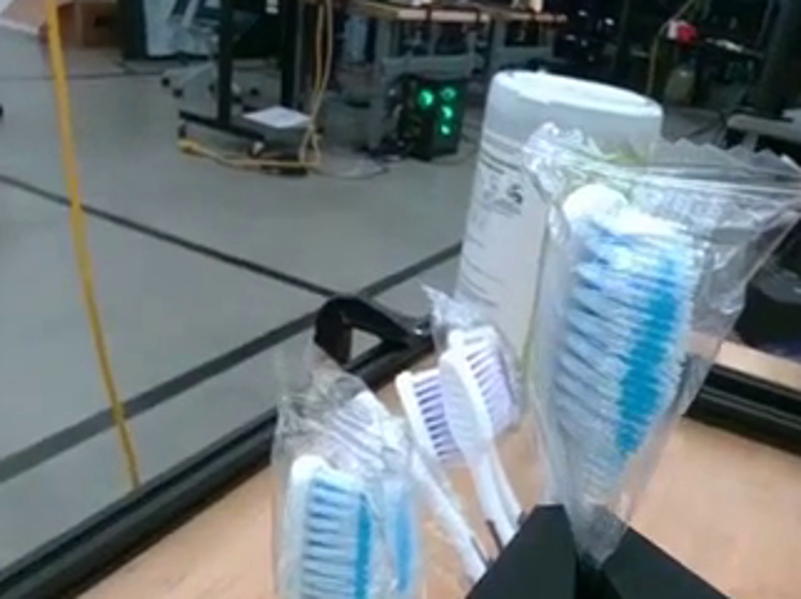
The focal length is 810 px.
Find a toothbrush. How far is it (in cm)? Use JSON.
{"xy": [328, 522], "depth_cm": 14.3}
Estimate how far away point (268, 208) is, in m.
3.555
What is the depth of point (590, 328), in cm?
8.4
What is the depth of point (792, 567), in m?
0.449
